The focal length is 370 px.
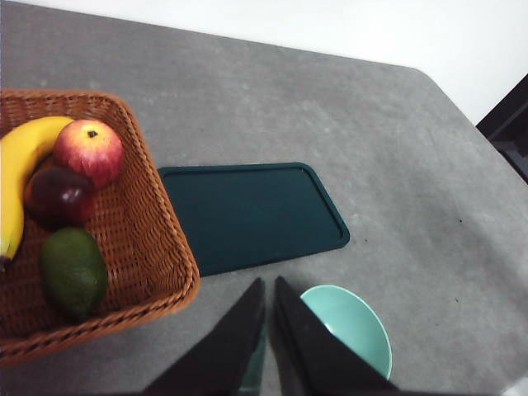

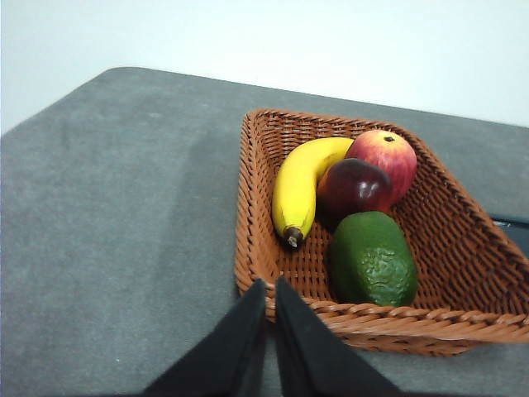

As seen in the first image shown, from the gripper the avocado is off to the left.
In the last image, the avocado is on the right.
